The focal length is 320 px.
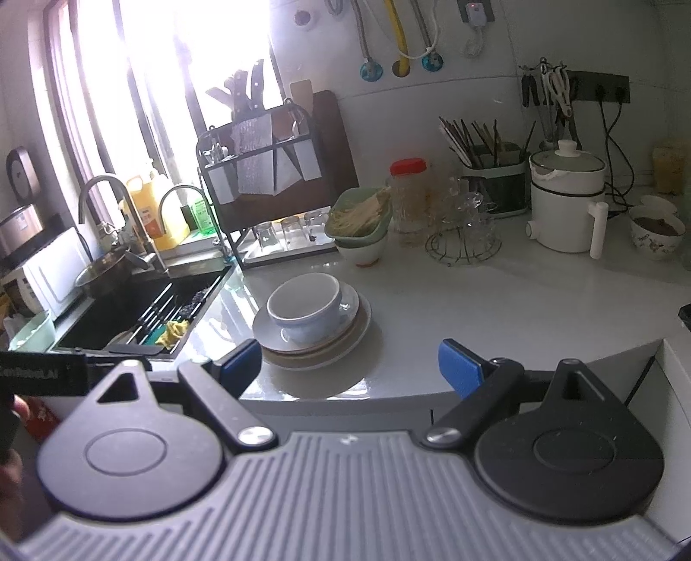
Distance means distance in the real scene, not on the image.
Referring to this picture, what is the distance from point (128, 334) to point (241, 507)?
1227 mm

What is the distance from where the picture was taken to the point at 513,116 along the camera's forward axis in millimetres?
685

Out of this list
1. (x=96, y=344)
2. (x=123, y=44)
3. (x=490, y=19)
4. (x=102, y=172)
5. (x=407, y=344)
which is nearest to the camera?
(x=407, y=344)

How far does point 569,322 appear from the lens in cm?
40.2

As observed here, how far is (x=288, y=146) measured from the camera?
65.7cm

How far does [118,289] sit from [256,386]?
90.8 centimetres

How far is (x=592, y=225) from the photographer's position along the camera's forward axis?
48.5 cm

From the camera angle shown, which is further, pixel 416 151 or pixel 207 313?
pixel 416 151

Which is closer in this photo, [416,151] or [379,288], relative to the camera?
[379,288]

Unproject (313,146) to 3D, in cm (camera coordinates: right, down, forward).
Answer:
(-7.8, -26.2, 65.6)

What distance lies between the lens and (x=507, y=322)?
44.4cm

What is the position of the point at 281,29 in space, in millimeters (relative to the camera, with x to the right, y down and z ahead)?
(-175, -616, 639)

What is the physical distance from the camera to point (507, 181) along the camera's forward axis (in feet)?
2.245

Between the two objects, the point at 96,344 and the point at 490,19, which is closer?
the point at 490,19

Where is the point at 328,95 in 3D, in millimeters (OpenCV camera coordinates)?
(-50, -427, 709)

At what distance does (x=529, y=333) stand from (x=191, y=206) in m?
1.025

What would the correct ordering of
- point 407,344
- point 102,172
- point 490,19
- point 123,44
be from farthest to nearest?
point 102,172, point 123,44, point 490,19, point 407,344

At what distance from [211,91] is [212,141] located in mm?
128

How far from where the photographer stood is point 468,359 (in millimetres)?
105

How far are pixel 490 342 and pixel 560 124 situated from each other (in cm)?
57.6

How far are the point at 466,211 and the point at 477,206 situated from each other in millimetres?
31

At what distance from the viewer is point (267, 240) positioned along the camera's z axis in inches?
33.59

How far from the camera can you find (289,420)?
0.421 m
